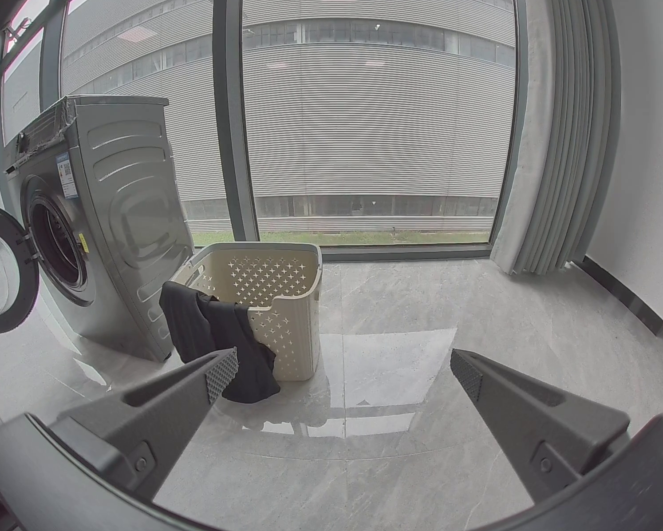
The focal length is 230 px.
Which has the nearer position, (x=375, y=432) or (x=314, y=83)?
(x=375, y=432)

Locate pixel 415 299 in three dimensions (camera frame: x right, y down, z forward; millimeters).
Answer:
(369, 153, 988)

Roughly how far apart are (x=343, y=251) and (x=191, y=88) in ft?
3.812

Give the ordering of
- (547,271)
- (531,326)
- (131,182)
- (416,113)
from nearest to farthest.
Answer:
(131,182)
(531,326)
(416,113)
(547,271)

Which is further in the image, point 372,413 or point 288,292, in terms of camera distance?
point 288,292

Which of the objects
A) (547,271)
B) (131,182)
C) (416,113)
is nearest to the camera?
(131,182)

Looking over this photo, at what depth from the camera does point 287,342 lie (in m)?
0.564

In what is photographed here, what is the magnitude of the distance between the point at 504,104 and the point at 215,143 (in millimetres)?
1544

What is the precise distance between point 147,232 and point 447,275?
4.273 ft

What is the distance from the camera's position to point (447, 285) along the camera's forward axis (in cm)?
105.3

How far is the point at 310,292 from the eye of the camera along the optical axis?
0.490 m

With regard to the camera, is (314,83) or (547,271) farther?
(547,271)

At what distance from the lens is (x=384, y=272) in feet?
3.854

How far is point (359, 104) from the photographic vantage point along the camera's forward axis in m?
0.905

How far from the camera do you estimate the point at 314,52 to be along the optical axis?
76.7cm

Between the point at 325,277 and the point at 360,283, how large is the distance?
0.582ft

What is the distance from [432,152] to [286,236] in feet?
2.989

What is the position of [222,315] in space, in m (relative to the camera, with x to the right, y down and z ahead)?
(-0.246, 0.116, 0.493)

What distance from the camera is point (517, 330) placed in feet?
2.523

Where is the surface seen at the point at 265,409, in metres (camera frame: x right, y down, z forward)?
(-0.186, 0.412, 0.595)

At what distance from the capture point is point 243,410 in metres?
0.587

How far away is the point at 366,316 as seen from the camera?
91.1 cm

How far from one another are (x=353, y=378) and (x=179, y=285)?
551mm
